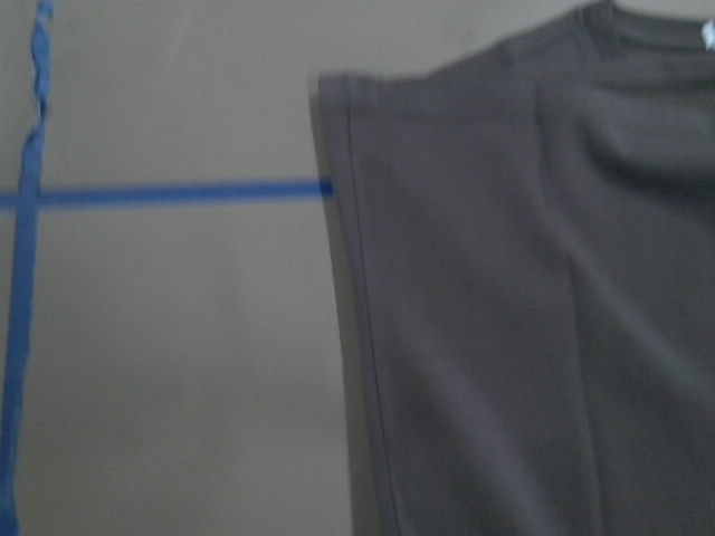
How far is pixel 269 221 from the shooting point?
25.2 centimetres

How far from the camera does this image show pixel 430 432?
9.28 inches

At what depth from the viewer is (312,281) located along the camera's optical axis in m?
0.247

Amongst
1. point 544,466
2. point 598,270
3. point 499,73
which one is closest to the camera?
point 544,466

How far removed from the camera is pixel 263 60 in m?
0.272

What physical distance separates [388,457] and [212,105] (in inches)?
7.53

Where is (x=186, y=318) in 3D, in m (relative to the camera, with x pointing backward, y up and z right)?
(-0.237, -0.022, -0.078)

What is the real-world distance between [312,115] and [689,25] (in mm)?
231

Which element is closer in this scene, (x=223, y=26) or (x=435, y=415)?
(x=435, y=415)

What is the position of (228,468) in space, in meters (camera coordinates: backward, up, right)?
(-0.224, -0.085, -0.056)

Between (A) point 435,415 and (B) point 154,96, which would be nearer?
(A) point 435,415

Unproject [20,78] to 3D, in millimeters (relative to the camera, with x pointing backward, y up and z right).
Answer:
(-257, 96, -168)

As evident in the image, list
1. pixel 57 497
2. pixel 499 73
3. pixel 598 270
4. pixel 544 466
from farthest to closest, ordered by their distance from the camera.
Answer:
pixel 499 73 > pixel 598 270 > pixel 544 466 > pixel 57 497

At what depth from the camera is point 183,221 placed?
0.812 ft

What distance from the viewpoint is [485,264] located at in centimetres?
25.7

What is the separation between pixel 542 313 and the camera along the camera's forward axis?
254mm

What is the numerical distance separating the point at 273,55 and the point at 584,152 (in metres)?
0.173

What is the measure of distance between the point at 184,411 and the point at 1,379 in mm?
80

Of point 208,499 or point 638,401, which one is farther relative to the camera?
point 638,401

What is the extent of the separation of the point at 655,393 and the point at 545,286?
0.072 meters

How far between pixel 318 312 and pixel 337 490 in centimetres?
7.9

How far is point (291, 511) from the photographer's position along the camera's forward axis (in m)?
0.222

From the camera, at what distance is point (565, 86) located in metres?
0.284
